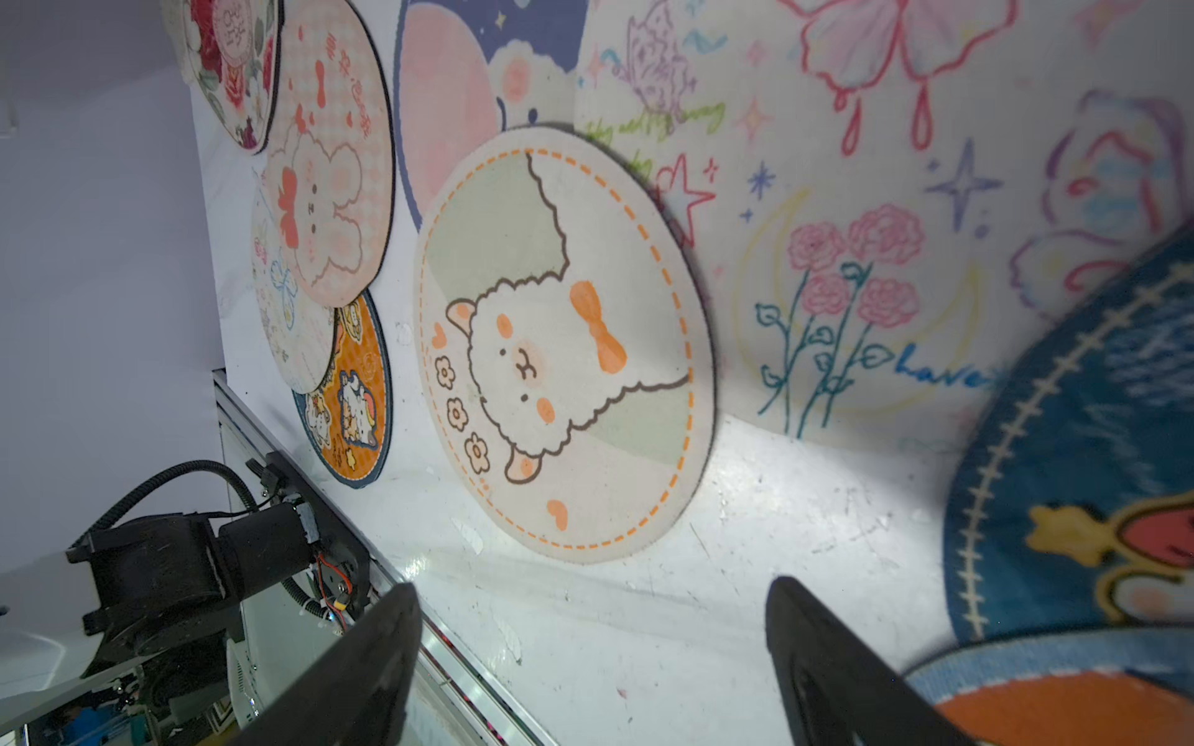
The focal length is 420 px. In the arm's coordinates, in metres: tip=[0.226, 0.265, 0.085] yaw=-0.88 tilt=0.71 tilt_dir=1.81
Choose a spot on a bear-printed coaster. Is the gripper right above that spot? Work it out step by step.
Bear-printed coaster: at (566, 353)
Spot straight below the gripper: (715, 489)
Offset right in the image ≈ -0.068 m
Offset up in the image ≈ 0.040 m
Image right, in the arm's axes = (cos(yaw), sin(yaw)) = (cos(-0.88), sin(-0.88)) = (0.637, -0.771)
Image up, in the arm's axes = (-sin(yaw), cos(yaw)) = (0.771, 0.637)
Move = offset right × image right + offset up × image up = -0.068 × (0.637, -0.771) + 0.040 × (0.771, 0.637) = (-0.012, 0.078) m
Goal = tip + move = (0.226, 0.265) + (-0.012, 0.078) = (0.214, 0.343) m
Distance to move = √((-0.012)² + 0.078²) = 0.079 m
Lined up (within 0.02 m)? 0.079 ≥ 0.02, so no
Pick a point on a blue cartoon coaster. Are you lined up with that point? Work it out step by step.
Blue cartoon coaster: at (1071, 498)
Spot straight below the gripper: (715, 489)
Offset right in the image ≈ 0.083 m
Offset up in the image ≈ 0.022 m (measured in the arm's xy plane; from this camera angle, the point appears below the landing spot)
Image right, in the arm's axes = (cos(yaw), sin(yaw)) = (cos(-0.88), sin(-0.88)) = (0.637, -0.771)
Image up, in the arm's axes = (-sin(yaw), cos(yaw)) = (0.771, 0.637)
Move = offset right × image right + offset up × image up = 0.083 × (0.637, -0.771) + 0.022 × (0.771, 0.637) = (0.070, -0.050) m
Goal = tip + move = (0.226, 0.265) + (0.070, -0.050) = (0.296, 0.215) m
Distance to move = √(0.070² + (-0.050)²) = 0.086 m
Lined up (within 0.02 m)? 0.086 ≥ 0.02, so no
